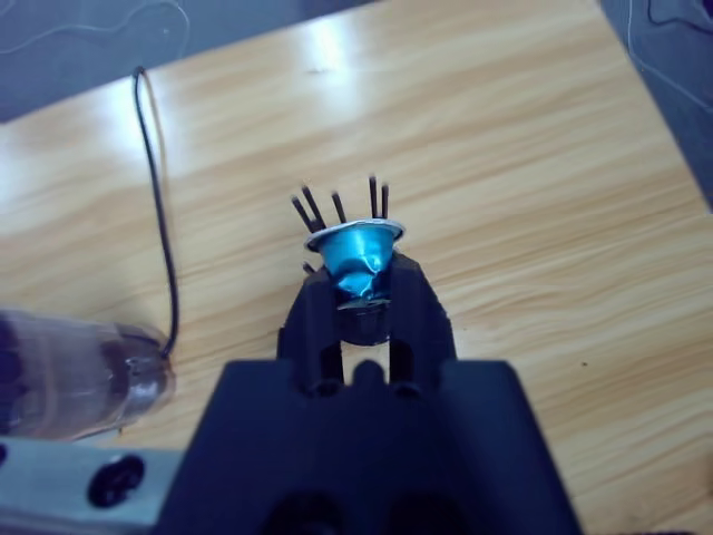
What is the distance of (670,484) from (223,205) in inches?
21.65

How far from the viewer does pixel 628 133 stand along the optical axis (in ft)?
1.268

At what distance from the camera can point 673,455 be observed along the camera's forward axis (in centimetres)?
31.7

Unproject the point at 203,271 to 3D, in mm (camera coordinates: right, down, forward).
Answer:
(-181, -14, 368)

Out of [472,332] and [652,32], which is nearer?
[472,332]

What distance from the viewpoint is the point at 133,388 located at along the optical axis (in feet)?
0.941

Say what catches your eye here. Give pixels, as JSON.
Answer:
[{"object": "blue coffee capsule", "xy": [358, 255]}]

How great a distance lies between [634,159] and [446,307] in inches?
11.20

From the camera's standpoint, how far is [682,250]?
358mm

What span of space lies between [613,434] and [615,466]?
3.0 cm

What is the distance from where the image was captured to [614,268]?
0.356 metres

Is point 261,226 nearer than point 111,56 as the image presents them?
Yes

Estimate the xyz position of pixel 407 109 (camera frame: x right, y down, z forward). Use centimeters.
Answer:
(5.0, -21.0, 39.9)

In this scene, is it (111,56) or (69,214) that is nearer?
(69,214)

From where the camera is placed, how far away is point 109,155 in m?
0.399

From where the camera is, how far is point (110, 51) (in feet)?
4.297

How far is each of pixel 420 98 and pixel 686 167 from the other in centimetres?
32.3

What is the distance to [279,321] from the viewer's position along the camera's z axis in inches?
13.99
